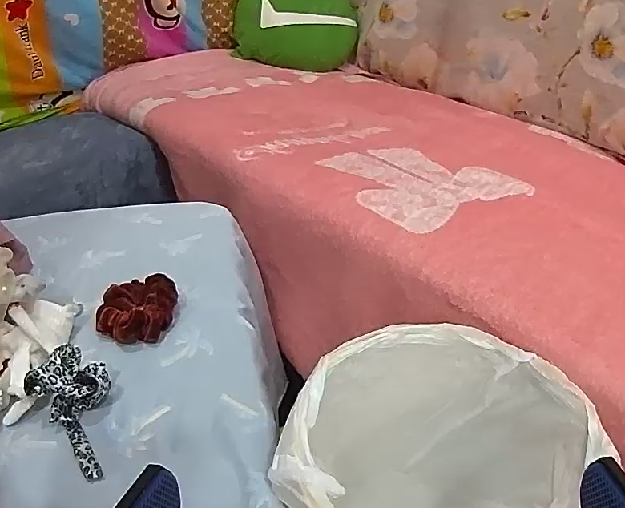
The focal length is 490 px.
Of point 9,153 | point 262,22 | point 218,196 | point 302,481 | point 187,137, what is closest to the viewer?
point 302,481

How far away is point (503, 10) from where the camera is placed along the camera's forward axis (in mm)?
954

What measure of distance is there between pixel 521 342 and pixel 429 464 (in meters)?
0.171

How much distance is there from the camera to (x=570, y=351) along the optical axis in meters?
0.372

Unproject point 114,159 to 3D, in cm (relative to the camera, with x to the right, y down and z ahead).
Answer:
(-37.6, -18.6, 88.0)

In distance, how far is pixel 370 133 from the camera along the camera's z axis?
818 mm

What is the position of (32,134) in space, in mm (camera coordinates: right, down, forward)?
(-649, -296, 996)

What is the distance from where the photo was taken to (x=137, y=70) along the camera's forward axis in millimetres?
1149

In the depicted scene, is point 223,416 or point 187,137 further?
point 187,137

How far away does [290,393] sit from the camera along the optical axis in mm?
662

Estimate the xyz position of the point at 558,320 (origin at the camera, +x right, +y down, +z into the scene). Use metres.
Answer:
(0.219, 0.055, 0.402)

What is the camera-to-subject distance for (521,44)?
0.959 meters

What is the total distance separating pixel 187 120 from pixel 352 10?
0.745 meters

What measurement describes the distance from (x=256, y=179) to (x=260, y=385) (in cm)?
33.6

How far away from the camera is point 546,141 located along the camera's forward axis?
2.918 ft

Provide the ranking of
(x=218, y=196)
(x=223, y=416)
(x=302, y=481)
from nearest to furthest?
1. (x=302, y=481)
2. (x=223, y=416)
3. (x=218, y=196)

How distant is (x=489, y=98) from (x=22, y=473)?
113.9 cm

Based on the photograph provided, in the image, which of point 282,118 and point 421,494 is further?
point 282,118

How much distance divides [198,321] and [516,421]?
0.301 metres

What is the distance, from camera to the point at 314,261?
579 millimetres

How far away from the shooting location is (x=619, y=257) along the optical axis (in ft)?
1.680

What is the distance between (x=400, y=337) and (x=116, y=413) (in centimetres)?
23.8
